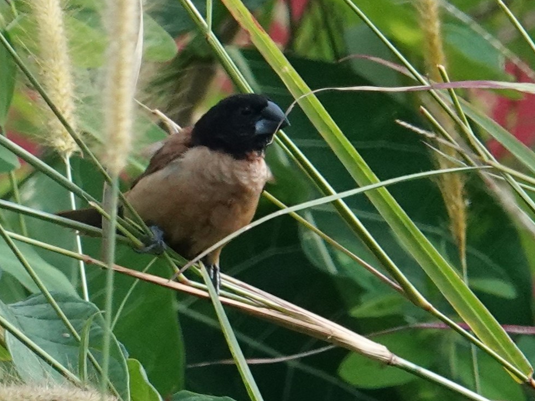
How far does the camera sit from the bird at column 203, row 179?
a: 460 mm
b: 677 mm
a: 460 mm
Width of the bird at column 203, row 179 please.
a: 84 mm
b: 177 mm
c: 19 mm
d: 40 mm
d: 40 mm
